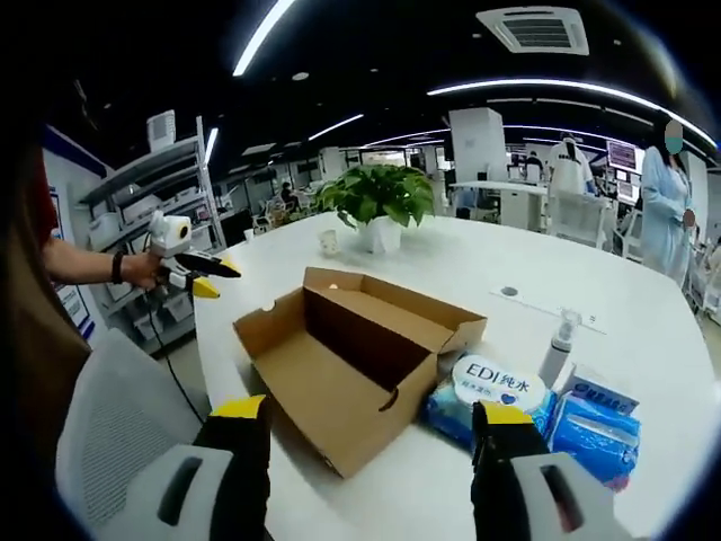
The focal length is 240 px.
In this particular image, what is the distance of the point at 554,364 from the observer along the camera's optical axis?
21.5 cm

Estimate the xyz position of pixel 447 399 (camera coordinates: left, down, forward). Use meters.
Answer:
(-0.080, 0.113, 0.219)

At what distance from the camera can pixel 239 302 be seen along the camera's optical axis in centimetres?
62.0

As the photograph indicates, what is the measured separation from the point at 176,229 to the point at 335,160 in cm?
634.4

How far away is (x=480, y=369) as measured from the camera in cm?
23.6

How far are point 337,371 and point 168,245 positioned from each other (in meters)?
0.35

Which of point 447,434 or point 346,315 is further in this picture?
point 346,315

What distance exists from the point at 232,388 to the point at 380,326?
0.28 m

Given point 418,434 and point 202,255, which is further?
point 202,255

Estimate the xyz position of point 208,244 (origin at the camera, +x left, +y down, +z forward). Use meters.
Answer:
(1.513, -0.436, 1.820)

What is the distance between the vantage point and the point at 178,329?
1771 mm

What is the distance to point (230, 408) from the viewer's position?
0.08 meters

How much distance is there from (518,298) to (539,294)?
5.8cm

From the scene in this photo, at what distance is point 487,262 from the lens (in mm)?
622

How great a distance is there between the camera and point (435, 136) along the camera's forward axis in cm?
505.8

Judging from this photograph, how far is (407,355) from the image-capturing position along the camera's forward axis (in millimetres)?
271

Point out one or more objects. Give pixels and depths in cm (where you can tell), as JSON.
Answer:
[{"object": "box", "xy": [339, 389], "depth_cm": 31.7}, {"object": "round wipes pack", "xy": [487, 389], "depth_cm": 20.8}, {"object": "small spray bottle", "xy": [555, 347], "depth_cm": 21.1}, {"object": "grey chair", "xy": [107, 427]}, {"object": "potted plant", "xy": [377, 197], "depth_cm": 68.1}]

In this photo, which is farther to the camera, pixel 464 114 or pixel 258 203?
pixel 258 203
